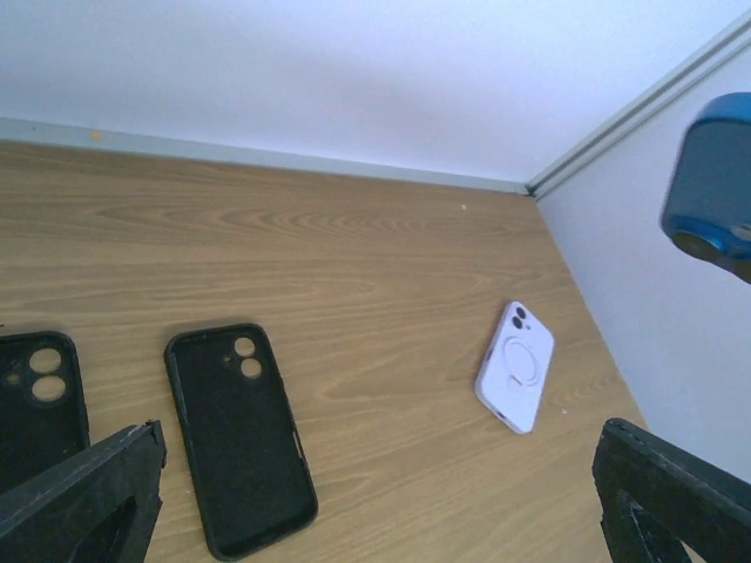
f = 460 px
(1) wrist camera: gripper needs up or down to point at the soft black phone case @ x=249, y=468?
A: up
B: down
Solution: B
(2) Side of the soft black phone case @ x=249, y=468 with respect to the end effector: left or right?
A: left
B: right
Solution: A
(3) Current distance from fingertips to the blue phone?
A: 20.7 cm
B: 10.7 cm
Solution: B
(4) Please estimate how far the soft black phone case @ x=249, y=468 lies ahead of the gripper tips along its pointing axis.
A: 34.0 cm
B: 73.1 cm
C: 7.4 cm
D: 15.8 cm
Solution: D
